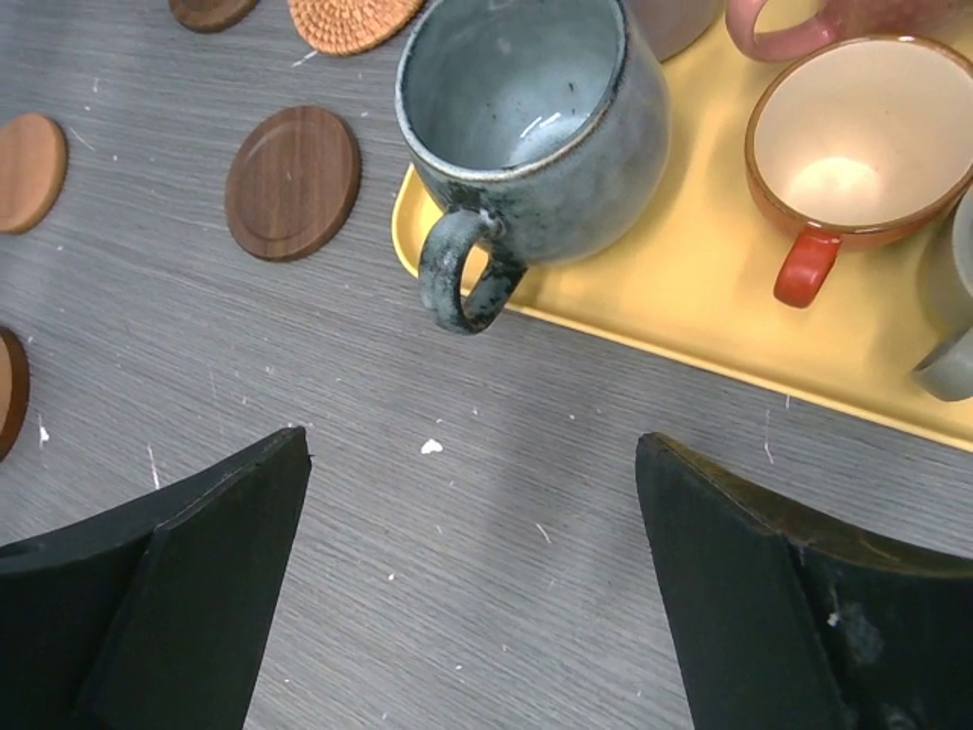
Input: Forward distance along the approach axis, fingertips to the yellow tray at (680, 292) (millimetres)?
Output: About 100 mm along the axis.
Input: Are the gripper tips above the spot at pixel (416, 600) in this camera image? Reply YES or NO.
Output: YES.
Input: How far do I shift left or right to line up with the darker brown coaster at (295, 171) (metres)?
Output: Best guess: 0.10 m to the left.
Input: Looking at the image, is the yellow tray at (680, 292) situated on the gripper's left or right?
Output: The answer is right.
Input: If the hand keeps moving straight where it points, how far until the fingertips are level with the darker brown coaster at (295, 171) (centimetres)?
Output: 21 cm from the fingertips.
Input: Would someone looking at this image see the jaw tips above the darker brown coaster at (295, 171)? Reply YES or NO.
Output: NO.
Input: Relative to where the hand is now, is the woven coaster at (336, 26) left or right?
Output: Confirmed: left.
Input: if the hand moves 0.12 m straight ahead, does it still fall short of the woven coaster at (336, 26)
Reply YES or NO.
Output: YES
